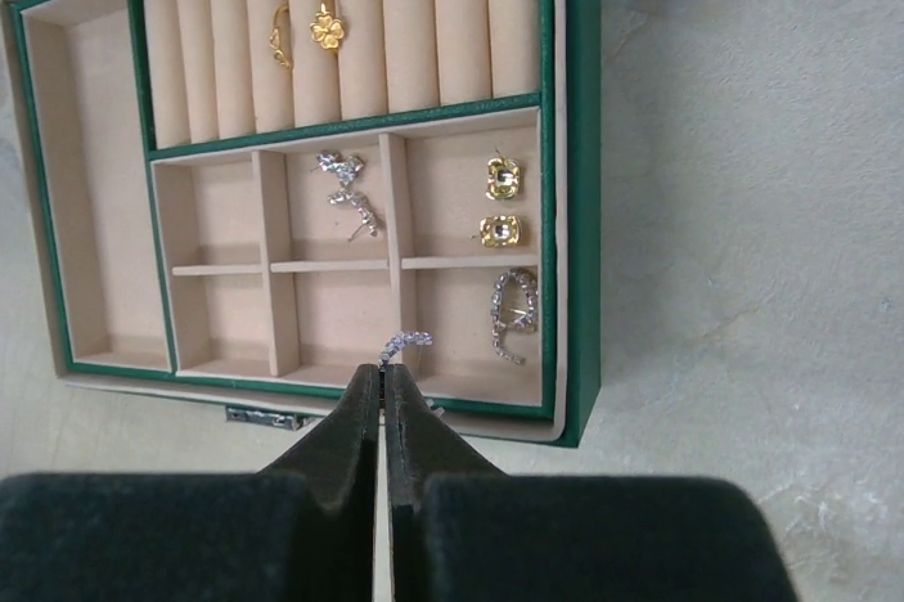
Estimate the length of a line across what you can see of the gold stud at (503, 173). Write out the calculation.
Physical size ≈ 1.2 cm
Endpoints: (502, 200), (504, 157)
Size in pixels = √((504 − 502)² + (200 − 157)²) = 43 px
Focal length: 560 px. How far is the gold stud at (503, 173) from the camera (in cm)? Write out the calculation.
Distance from the camera = focal length × physical size ÷ size in pixels = 560 × 1.2 ÷ 43 = 15.6 cm
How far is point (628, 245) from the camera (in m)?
0.195
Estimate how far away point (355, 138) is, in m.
0.173
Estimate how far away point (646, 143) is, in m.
0.187
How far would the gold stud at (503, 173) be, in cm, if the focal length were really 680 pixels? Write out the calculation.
Distance from the camera = focal length × physical size ÷ size in pixels = 680 × 1.2 ÷ 43 = 19.0 cm
